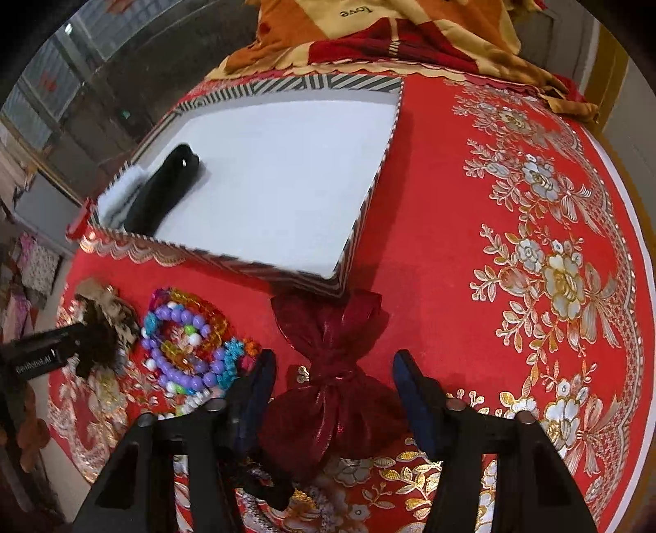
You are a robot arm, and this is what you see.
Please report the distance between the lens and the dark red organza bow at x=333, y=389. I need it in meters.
0.117 m.

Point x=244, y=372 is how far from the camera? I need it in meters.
0.136 m.

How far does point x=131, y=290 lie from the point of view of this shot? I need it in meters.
0.187 m.

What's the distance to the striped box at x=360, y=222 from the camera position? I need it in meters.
0.128 m.

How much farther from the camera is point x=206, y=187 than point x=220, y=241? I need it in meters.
0.027 m.

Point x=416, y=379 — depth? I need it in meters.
0.091 m.

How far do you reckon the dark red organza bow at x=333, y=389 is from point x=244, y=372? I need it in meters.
0.054 m.

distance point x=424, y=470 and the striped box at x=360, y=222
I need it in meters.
0.144 m.

